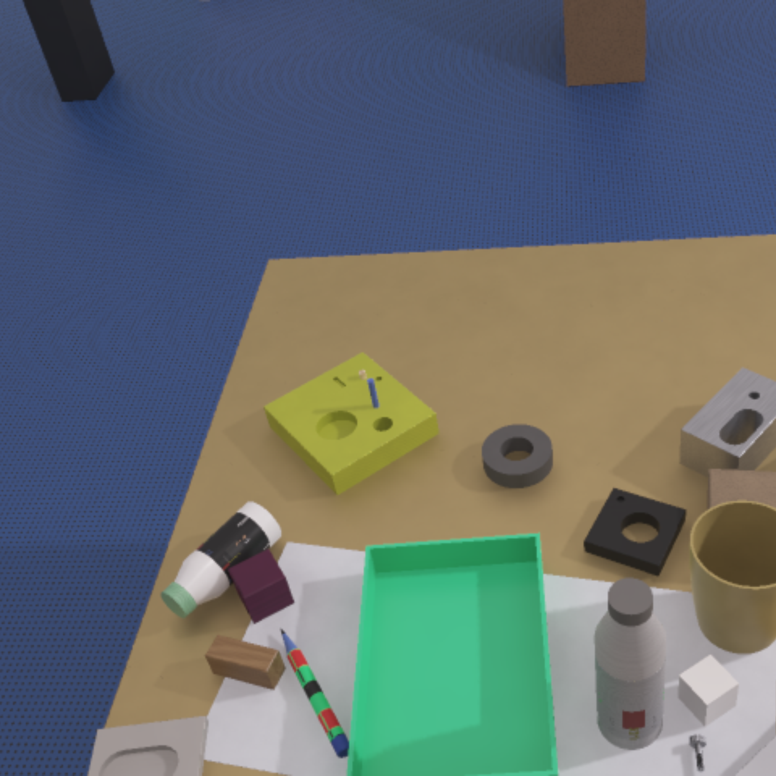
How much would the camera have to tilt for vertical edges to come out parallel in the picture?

41°

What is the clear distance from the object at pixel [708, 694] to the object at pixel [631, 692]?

0.7 inches

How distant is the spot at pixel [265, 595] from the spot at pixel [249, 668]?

2.7 inches

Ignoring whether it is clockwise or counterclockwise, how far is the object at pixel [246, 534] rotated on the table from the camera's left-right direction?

51°

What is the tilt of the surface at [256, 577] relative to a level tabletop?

0°

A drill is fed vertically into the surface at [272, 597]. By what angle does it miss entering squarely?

90°

